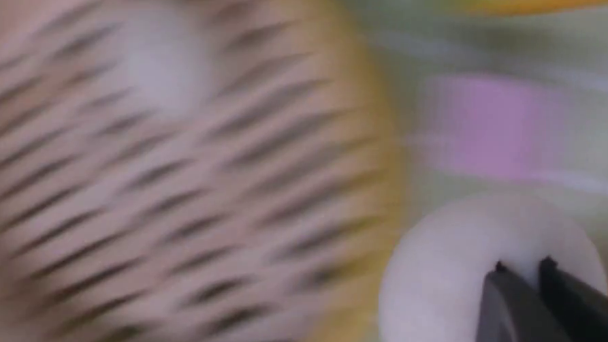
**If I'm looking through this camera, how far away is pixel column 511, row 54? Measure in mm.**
261 millimetres

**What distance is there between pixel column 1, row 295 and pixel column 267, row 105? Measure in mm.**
146 millimetres

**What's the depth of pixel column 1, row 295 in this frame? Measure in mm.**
271 millimetres

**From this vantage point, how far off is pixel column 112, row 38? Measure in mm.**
280 millimetres

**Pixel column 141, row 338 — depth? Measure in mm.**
266 millimetres

